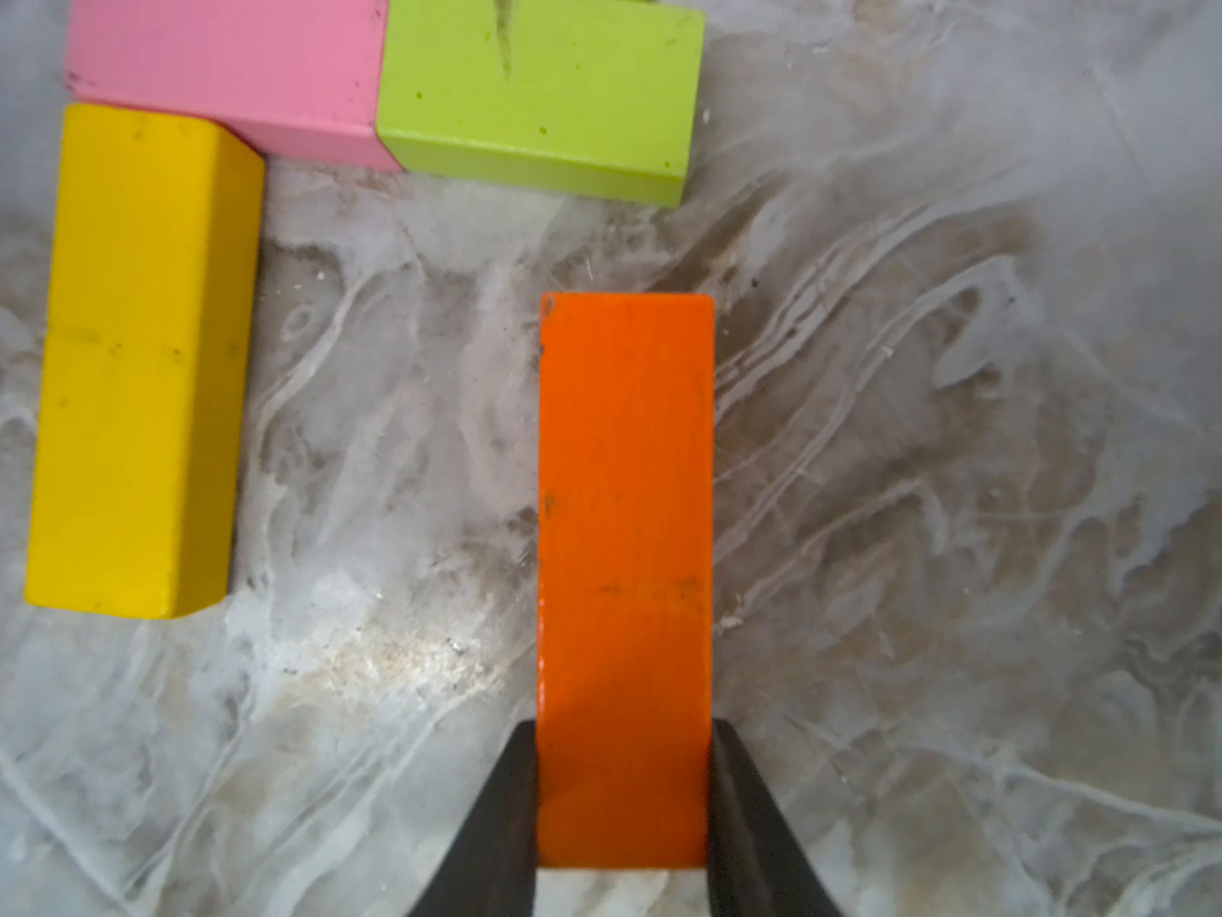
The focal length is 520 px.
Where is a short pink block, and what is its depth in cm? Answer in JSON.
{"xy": [227, 71], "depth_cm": 9.7}
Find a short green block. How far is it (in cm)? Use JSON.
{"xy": [537, 86], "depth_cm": 9.7}
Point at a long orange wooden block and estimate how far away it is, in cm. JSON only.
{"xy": [625, 556], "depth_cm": 8.3}
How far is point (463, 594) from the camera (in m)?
0.114
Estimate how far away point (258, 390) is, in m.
0.113
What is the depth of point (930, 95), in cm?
11.1
